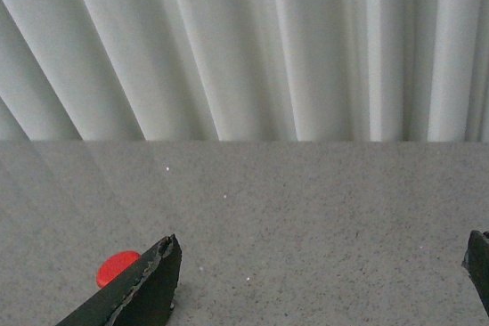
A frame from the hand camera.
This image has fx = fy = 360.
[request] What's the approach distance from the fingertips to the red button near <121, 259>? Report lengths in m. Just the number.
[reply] 0.145
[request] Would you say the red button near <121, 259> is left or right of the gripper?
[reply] left
